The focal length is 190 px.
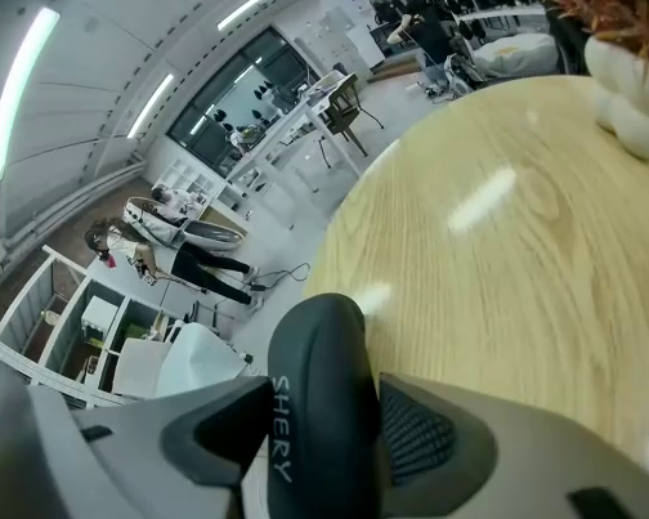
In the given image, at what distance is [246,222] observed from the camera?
3.147 meters

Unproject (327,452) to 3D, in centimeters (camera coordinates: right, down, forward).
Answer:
(0.2, 8.6, 6.3)

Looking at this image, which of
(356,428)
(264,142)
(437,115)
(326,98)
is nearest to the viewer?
(356,428)

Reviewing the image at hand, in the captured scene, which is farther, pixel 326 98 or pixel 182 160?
pixel 182 160

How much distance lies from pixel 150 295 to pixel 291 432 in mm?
2336

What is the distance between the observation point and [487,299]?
0.312 feet

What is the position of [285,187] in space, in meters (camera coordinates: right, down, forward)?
(-0.235, -0.439, 1.144)

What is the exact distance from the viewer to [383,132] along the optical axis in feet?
6.174

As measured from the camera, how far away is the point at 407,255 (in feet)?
0.489

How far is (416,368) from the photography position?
0.102 meters

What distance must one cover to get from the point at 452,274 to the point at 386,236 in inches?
2.77

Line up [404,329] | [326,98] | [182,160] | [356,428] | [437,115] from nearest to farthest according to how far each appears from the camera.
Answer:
[356,428], [404,329], [437,115], [326,98], [182,160]

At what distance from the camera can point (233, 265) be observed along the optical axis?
71.54 inches

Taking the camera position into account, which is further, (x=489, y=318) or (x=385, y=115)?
(x=385, y=115)

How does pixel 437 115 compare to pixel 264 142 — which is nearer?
pixel 437 115

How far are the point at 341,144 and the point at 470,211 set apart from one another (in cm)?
263.9

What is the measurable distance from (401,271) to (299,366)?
10.2cm

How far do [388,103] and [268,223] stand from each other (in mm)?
2322

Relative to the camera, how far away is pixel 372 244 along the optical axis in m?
0.180

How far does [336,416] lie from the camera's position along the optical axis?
7.1 centimetres

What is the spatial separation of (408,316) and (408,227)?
0.079 m

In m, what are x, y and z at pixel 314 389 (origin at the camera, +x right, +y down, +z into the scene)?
(-0.004, 0.061, 0.079)

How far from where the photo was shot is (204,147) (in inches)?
149.17
